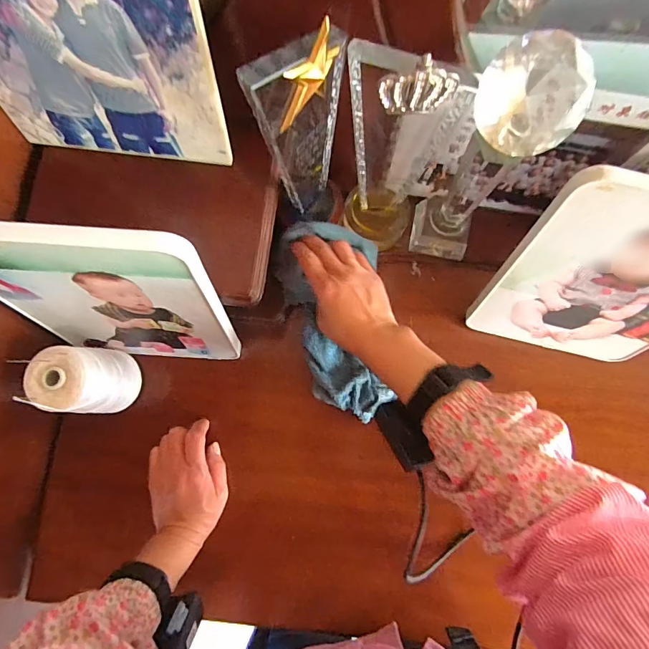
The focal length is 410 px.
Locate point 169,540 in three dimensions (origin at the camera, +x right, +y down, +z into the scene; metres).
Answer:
(-0.163, 0.227, 0.432)

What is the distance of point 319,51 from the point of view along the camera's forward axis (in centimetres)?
26.8

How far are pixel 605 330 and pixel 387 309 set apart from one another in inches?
9.92

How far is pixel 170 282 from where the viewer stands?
1.089ft

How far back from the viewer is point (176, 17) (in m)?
0.283

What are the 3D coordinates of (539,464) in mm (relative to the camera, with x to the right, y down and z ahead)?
(151, 98, 289)

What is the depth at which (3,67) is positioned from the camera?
0.331m

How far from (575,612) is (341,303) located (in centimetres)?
28.3

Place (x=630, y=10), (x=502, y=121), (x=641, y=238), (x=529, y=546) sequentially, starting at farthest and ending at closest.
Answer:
(x=630, y=10), (x=641, y=238), (x=502, y=121), (x=529, y=546)

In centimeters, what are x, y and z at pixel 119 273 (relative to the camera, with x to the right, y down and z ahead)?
(-16.0, -3.9, 32.1)

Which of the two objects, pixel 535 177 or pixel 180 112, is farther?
pixel 535 177

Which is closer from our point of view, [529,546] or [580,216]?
[529,546]

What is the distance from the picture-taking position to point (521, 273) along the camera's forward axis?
408 mm

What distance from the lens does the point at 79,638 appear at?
12.50 inches

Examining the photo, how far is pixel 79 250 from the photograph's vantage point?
301 mm

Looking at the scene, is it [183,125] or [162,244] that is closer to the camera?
[162,244]

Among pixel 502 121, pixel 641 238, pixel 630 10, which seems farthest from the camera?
pixel 630 10

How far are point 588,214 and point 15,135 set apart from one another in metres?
0.514

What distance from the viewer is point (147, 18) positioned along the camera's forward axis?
28.6cm

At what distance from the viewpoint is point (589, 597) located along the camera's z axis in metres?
0.230

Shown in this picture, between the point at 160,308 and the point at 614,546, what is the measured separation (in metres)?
0.376

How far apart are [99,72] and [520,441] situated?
0.439 metres

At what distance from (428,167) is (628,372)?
1.158ft
